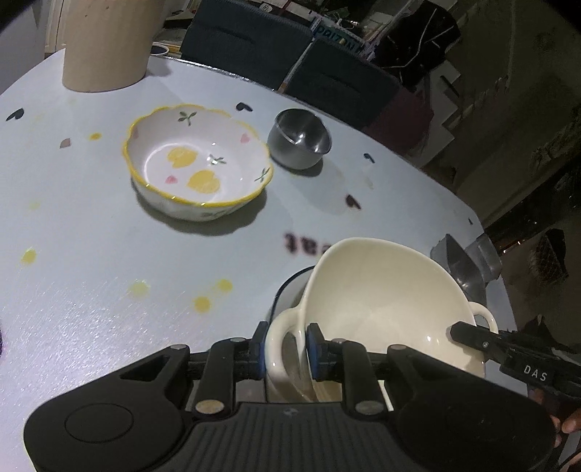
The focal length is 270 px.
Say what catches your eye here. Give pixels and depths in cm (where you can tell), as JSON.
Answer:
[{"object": "cream two-handled bowl", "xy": [381, 301], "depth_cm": 22.5}, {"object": "pale blue table", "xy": [91, 224], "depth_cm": 19.6}, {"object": "round steel bowl", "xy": [299, 140]}]

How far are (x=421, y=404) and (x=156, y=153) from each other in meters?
0.31

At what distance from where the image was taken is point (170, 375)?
0.07 m

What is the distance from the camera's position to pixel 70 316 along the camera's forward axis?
0.16 m

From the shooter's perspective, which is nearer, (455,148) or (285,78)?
(285,78)

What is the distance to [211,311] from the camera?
0.723ft

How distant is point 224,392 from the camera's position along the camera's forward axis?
68mm

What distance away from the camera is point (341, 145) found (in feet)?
1.54

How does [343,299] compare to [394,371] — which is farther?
[343,299]

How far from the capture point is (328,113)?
91.8 centimetres

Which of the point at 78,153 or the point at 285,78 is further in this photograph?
the point at 285,78

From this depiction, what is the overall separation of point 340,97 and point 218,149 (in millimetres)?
795

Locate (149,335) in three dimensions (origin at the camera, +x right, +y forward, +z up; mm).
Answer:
(-108, 186, -53)

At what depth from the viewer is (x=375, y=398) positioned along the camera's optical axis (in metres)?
0.06

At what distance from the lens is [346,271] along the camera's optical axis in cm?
20.5

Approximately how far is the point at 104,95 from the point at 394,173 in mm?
564

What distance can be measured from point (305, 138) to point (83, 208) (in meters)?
0.32

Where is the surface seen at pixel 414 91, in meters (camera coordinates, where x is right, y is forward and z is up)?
(0.982, 1.633, 1.373)
